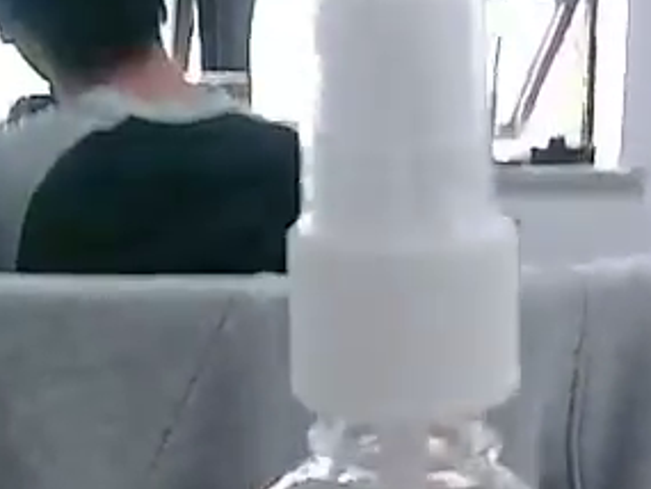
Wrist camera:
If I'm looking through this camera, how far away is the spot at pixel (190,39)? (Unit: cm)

About 222 centimeters from the camera.

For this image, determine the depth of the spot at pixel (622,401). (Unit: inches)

Close to 23 inches.

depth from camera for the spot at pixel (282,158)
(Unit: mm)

Close to 860 millimeters.

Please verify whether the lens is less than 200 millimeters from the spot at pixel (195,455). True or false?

false

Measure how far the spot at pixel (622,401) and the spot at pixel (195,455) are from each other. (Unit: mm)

256 millimeters

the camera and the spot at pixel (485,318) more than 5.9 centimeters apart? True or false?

true

